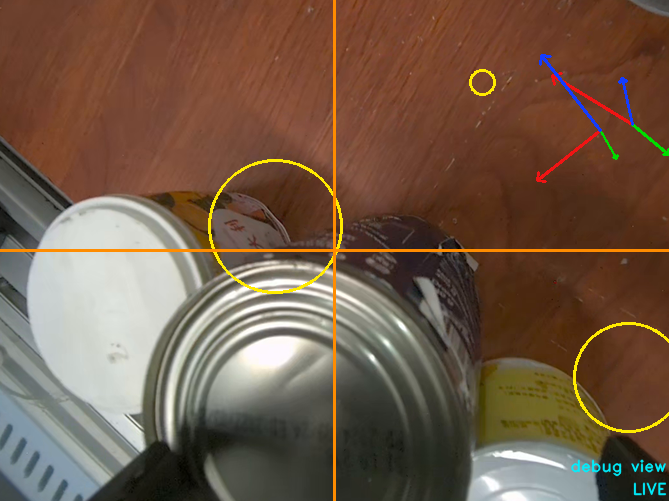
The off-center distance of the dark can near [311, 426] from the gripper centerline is 1.4 cm to the left.
